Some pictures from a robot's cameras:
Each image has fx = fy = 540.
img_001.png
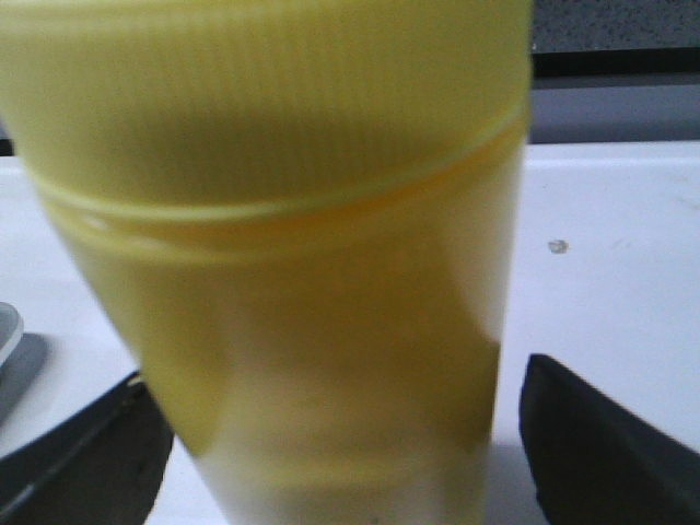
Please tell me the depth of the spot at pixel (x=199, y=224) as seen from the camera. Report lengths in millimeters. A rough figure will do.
83 mm.
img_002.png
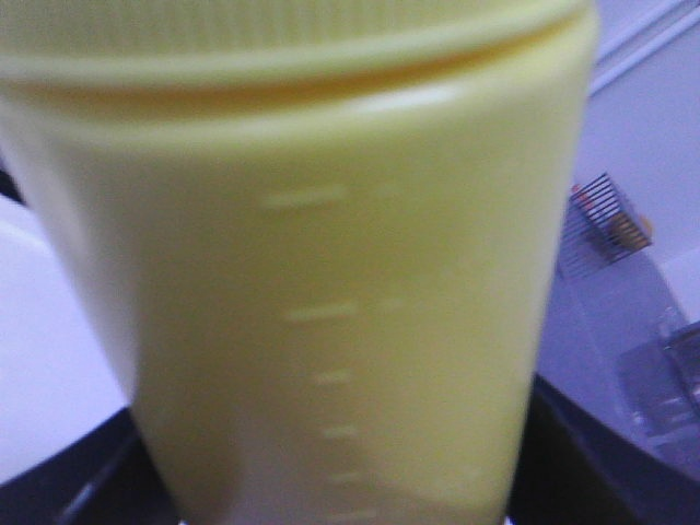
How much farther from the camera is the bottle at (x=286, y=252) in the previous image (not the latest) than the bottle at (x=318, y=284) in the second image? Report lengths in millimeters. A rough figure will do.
28 mm.
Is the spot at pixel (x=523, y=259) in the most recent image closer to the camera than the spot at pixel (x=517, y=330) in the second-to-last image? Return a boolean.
True
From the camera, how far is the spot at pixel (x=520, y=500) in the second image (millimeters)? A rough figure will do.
66 mm.
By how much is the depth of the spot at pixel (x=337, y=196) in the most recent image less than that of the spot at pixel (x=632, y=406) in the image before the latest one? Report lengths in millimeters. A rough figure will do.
138 mm.
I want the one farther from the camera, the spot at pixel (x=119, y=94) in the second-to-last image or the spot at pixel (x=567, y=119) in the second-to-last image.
The spot at pixel (x=567, y=119) in the second-to-last image.
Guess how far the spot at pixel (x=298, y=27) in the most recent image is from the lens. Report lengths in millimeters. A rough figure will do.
50 mm.
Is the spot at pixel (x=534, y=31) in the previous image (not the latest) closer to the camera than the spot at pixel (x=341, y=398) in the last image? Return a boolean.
False
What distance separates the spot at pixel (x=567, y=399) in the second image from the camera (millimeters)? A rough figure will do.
79 mm.
